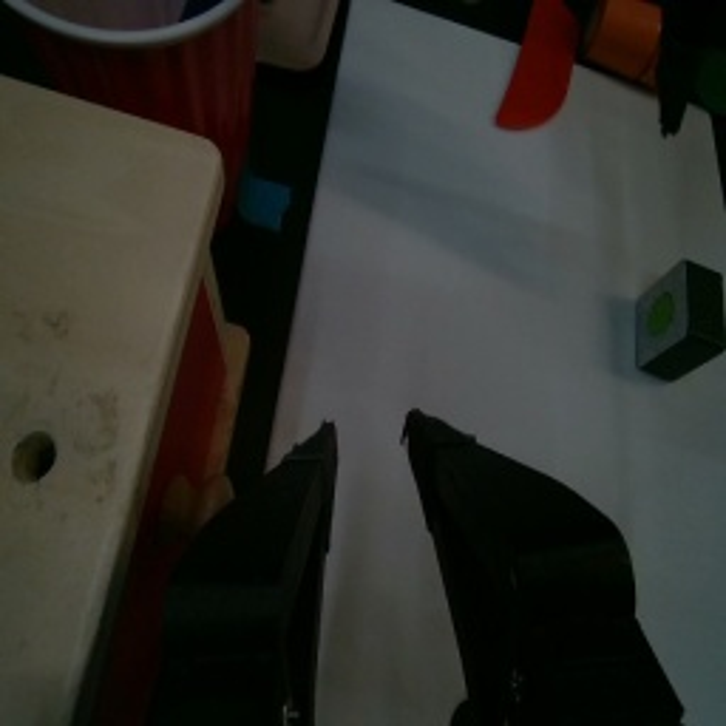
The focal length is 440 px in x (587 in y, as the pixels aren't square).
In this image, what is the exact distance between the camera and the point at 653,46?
0.284 metres

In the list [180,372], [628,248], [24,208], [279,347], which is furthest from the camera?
[628,248]

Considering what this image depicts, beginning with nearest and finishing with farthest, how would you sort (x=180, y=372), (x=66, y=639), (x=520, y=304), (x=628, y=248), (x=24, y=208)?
(x=66, y=639) < (x=24, y=208) < (x=180, y=372) < (x=520, y=304) < (x=628, y=248)

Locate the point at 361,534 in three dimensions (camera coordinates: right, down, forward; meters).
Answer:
(-0.001, 0.055, 0.195)

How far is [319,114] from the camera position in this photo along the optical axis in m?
0.256

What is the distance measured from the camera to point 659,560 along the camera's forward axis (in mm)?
211

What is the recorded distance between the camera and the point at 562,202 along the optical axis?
263 mm

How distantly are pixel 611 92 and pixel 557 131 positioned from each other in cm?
5.5

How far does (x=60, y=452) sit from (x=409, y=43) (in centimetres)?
27.2

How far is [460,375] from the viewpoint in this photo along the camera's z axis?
222 mm

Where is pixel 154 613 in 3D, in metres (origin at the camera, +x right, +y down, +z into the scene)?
(-0.069, 0.060, 0.144)

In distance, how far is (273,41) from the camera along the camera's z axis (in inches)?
10.42

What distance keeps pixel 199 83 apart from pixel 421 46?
0.182 meters

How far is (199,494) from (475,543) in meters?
0.091

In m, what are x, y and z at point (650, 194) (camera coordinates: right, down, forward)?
(0.183, -0.084, 0.275)

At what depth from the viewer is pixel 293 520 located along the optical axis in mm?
86

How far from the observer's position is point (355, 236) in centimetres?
23.5

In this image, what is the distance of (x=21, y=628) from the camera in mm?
85

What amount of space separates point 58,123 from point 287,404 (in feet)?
0.390

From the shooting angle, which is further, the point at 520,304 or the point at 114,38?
the point at 520,304

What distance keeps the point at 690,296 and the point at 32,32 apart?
27.9 cm

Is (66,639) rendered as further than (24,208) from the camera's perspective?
No

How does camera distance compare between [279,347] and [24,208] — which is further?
[279,347]
